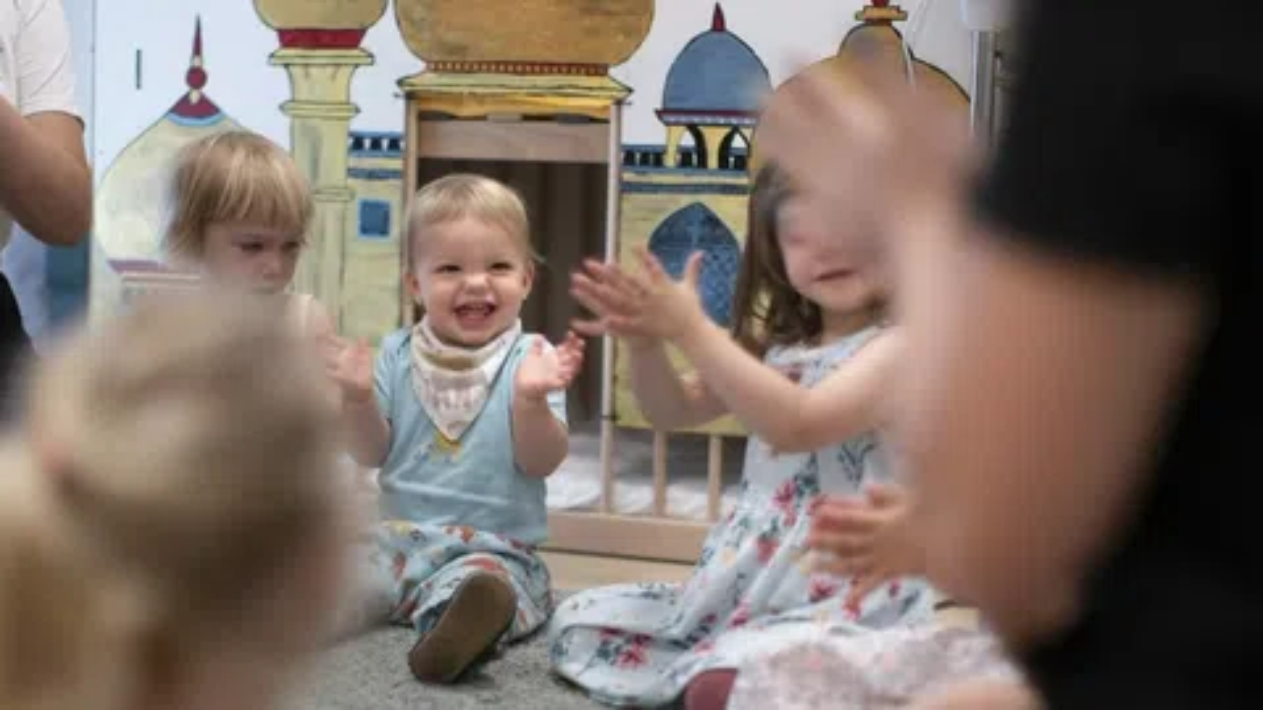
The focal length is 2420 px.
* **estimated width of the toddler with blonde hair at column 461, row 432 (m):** 0.24
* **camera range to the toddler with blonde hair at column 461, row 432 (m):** 2.64
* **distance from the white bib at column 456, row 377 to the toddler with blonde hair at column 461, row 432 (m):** 0.06
